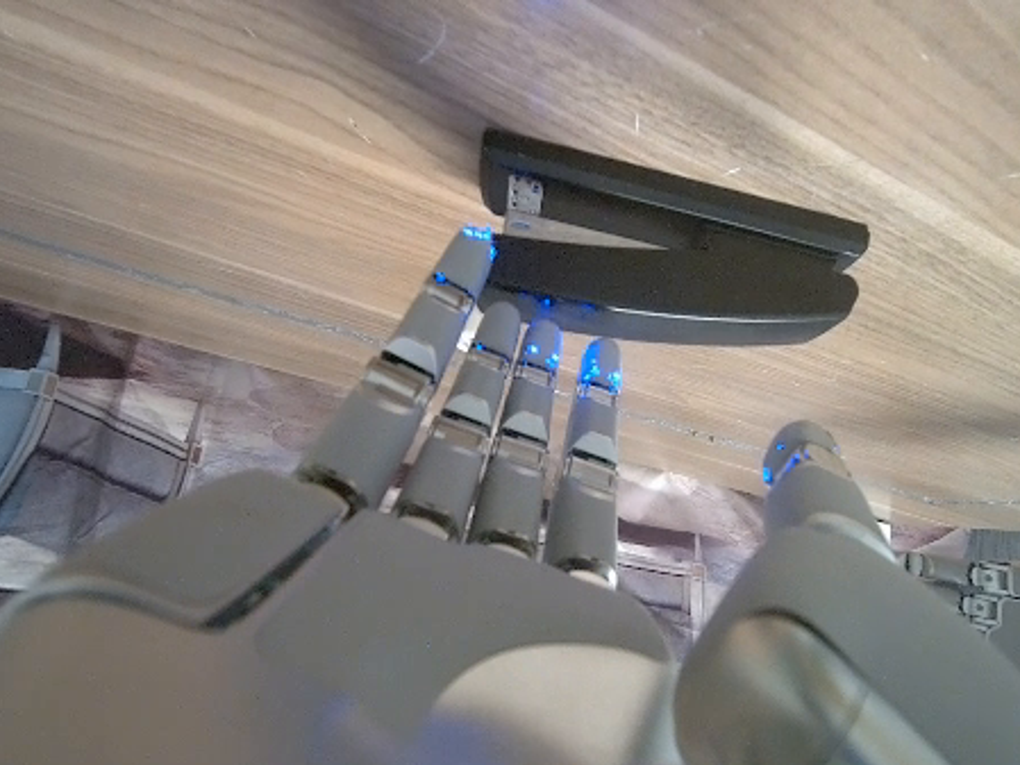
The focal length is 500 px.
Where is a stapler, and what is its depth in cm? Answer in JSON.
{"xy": [689, 246], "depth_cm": 19.8}
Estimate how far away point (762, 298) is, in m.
0.19
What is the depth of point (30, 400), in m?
0.58
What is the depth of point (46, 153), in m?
0.26
